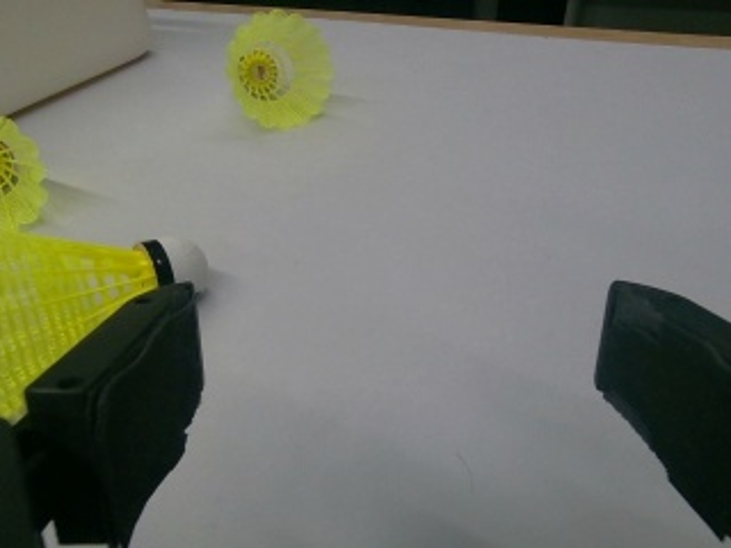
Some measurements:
closest between pixel (311, 320) and pixel (718, 117)	pixel (311, 320)
nearer to lens (pixel (517, 371) / pixel (727, 238))	pixel (517, 371)
pixel (186, 514) depth estimate (inches)	5.2
nearer to lens (pixel (209, 55) / pixel (725, 165))	pixel (725, 165)
